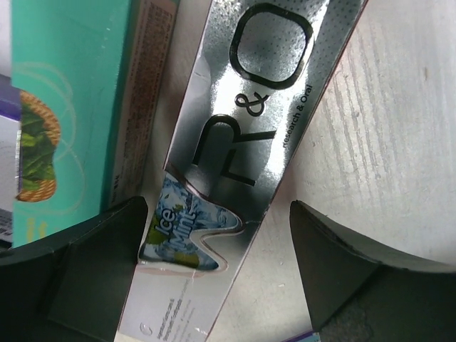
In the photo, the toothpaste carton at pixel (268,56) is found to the right of the gripper.
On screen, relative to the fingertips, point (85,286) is lower.
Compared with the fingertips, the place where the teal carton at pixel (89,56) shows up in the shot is higher.
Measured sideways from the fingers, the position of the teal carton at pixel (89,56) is 1.6 inches left.
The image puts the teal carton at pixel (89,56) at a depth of 3.6 inches.
